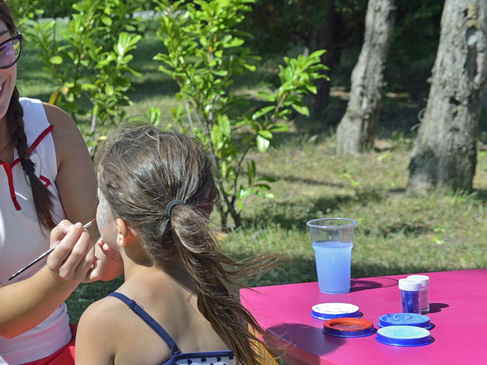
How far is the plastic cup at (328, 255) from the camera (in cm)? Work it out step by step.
Edge pixels: (331, 217), (331, 293)
Real span ≈ 10.8 cm
Span in the image = 293 - 217 = 76 px
Focal length ≈ 1440 px
Depth = focal length × real span / span in the image = 1440 × 10.8 / 76 = 204.6 cm
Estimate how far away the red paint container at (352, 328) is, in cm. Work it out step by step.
Edge pixels: (322, 329), (375, 329)
Real span ≈ 7.0 cm
Span in the image = 375 - 322 = 53 px
Depth = focal length × real span / span in the image = 1440 × 7.0 / 53 = 190.2 cm
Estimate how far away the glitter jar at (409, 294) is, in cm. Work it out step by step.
Edge pixels: (409, 278), (409, 312)
Real span ≈ 4.5 cm
Span in the image = 312 - 278 = 34 px
Depth = focal length × real span / span in the image = 1440 × 4.5 / 34 = 190.6 cm
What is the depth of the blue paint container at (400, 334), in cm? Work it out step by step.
Edge pixels: (375, 337), (432, 337)
Real span ≈ 7.2 cm
Span in the image = 432 - 375 = 57 px
Depth = focal length × real span / span in the image = 1440 × 7.2 / 57 = 181.9 cm
